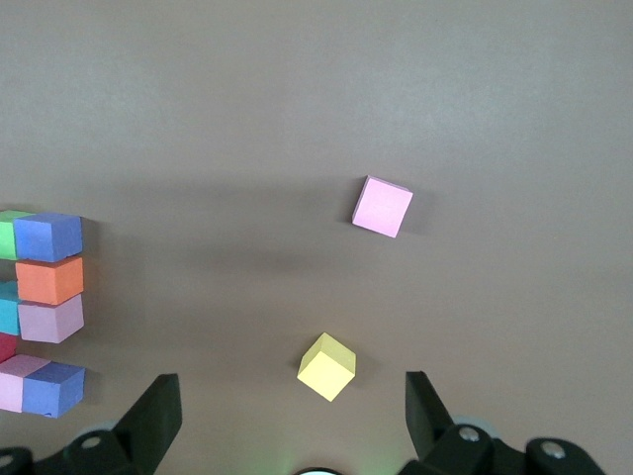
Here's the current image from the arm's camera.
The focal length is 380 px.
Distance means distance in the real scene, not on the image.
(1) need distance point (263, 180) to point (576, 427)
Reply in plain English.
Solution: Somewhere around 620 mm.
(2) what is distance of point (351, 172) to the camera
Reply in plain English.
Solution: About 540 mm from the camera.
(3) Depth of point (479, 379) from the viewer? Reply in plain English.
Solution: Somewhere near 596 mm.
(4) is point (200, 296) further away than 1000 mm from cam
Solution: no
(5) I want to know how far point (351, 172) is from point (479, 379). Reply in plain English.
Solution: roughly 379 mm
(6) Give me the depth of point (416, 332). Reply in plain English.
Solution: About 587 mm from the camera.
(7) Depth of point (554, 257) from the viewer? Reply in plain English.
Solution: The camera is 539 mm from point (554, 257).
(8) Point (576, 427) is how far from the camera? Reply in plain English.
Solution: Point (576, 427) sits about 599 mm away.
